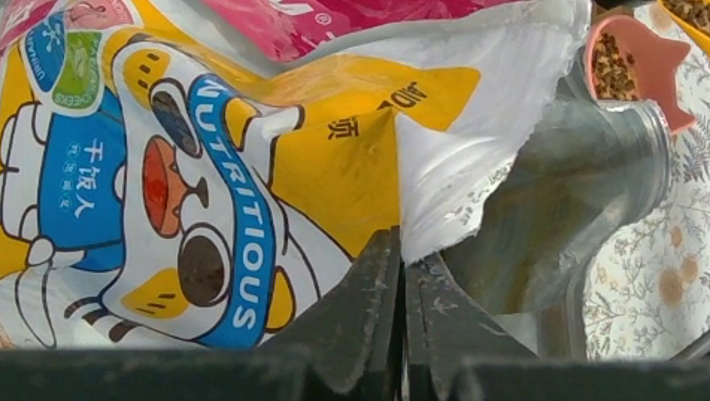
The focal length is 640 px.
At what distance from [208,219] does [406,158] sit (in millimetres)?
66

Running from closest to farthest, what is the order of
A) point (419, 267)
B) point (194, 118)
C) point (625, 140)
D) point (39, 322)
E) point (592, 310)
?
point (419, 267) → point (194, 118) → point (39, 322) → point (625, 140) → point (592, 310)

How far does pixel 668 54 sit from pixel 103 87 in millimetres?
550

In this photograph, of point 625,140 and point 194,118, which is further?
point 625,140

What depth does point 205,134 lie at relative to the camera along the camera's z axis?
18.2 cm

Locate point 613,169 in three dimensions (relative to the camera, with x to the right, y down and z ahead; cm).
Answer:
(11.0, -1.3, 26.2)

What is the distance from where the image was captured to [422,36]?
194mm

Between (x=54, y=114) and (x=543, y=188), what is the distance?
0.596 feet

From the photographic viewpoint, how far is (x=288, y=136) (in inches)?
6.47

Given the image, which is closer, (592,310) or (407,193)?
(407,193)

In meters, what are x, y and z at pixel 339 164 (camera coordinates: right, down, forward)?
(-0.003, -0.009, 0.158)

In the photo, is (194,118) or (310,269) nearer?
(310,269)

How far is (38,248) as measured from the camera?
22.6 centimetres

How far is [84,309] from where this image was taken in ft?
0.69

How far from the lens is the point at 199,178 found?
18.4 cm

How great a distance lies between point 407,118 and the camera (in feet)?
0.51

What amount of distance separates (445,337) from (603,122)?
204 millimetres

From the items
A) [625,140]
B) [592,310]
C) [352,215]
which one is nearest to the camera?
[352,215]

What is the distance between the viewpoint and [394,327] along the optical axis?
3.84 inches

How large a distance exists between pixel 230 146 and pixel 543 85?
0.08m

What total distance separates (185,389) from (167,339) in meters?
0.17

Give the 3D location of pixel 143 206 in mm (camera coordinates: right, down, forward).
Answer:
(-63, 1, 199)

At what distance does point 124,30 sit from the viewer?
0.21 meters
